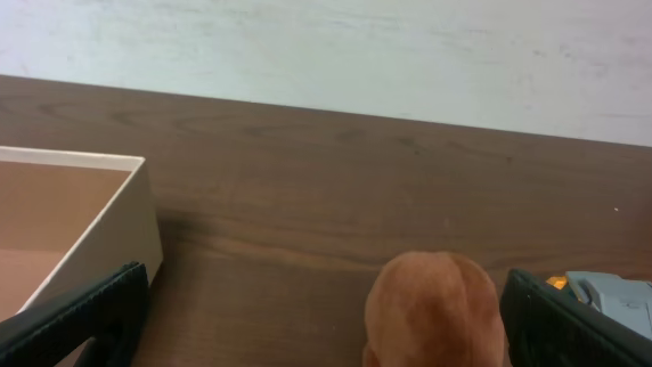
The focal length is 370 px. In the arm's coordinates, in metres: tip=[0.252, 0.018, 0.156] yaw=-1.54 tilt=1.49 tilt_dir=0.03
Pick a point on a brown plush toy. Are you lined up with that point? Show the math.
Brown plush toy: at (432, 311)
Going straight down, the gripper lands: below the picture
Gap right in the picture ≈ 0.064 m
Gap up in the picture ≈ 0.068 m
Picture right, in the arm's axes = (cos(yaw), sin(yaw)) = (cos(-1.54), sin(-1.54)) = (0.031, -1.000)
Picture up, in the arm's axes = (-sin(yaw), cos(yaw)) = (1.000, 0.031)
Move = gap right × picture right + gap up × picture up = 0.064 × (0.031, -1.000) + 0.068 × (1.000, 0.031) = (0.070, -0.062) m
Goal = tip + move = (0.252, 0.018) + (0.070, -0.062) = (0.322, -0.044) m
Length of the move = √(0.070² + (-0.062)²) = 0.094 m
Lined up (within 0.02 m)? 0.094 ≥ 0.02, so no
